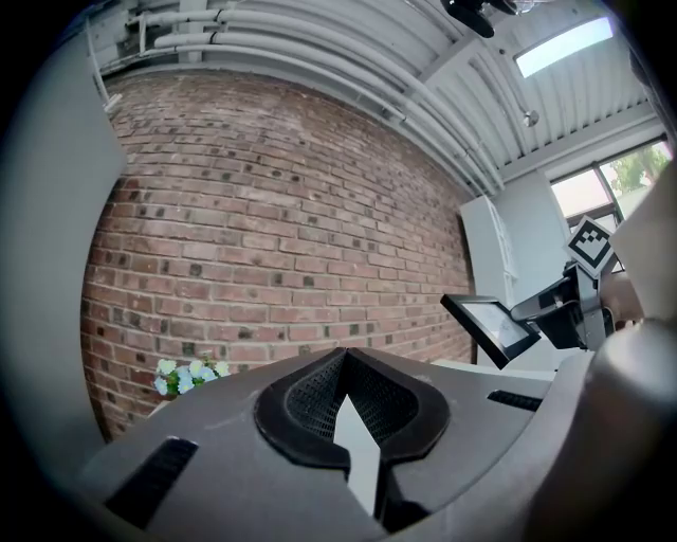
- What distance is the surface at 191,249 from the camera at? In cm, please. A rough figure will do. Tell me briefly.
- The surface at 191,249 sits about 39 cm away.
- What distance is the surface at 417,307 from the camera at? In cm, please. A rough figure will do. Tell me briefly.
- The surface at 417,307 sits about 78 cm away.
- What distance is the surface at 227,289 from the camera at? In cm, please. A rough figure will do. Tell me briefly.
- The surface at 227,289 sits about 42 cm away.
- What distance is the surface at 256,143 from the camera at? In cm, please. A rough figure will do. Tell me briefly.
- The surface at 256,143 sits about 53 cm away.
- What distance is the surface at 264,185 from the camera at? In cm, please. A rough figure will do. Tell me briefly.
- The surface at 264,185 sits about 53 cm away.
